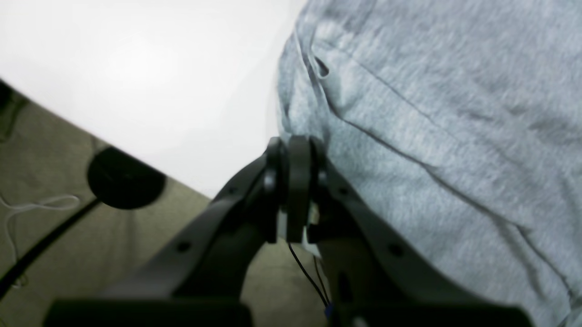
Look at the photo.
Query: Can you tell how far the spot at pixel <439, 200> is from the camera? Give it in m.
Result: Roughly 0.174 m.
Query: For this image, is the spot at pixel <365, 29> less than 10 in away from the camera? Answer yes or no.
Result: Yes
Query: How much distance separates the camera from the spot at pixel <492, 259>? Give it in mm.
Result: Its depth is about 190 mm.
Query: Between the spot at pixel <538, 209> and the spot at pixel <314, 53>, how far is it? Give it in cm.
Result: Estimated: 20.4 cm.
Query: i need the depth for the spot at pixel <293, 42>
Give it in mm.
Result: The depth is 132 mm.
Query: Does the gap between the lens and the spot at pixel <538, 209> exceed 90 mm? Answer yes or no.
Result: Yes
